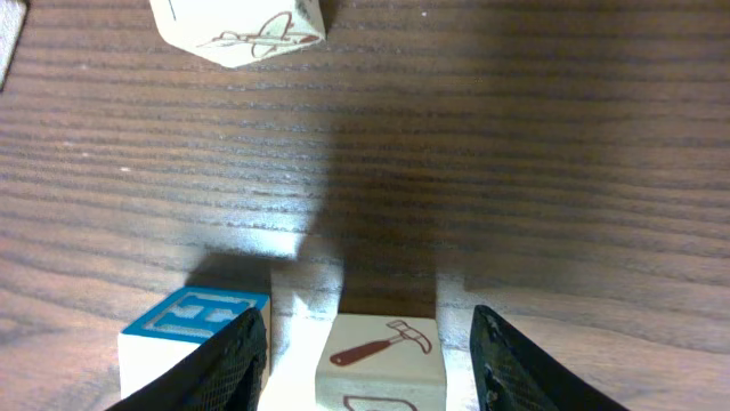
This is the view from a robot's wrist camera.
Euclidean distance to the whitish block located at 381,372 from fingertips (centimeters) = 1.2
